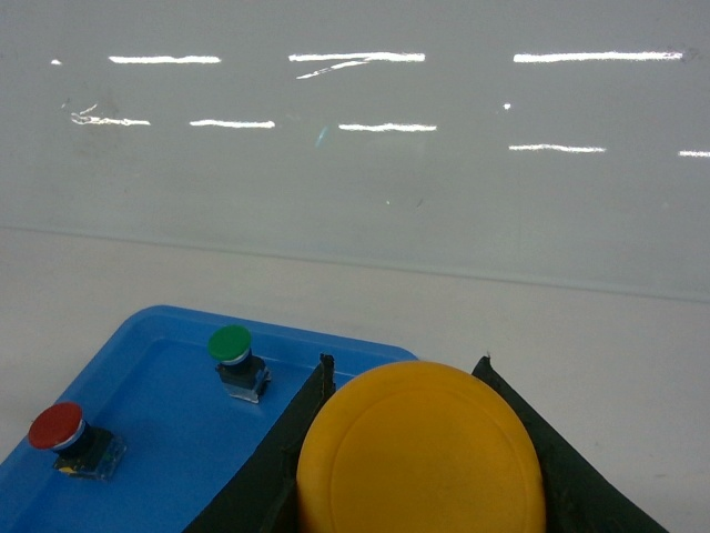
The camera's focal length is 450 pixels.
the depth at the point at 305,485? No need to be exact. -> 7 cm
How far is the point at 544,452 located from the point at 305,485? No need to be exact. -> 4 cm
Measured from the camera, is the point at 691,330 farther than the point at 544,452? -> yep
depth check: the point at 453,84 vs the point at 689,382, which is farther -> the point at 453,84
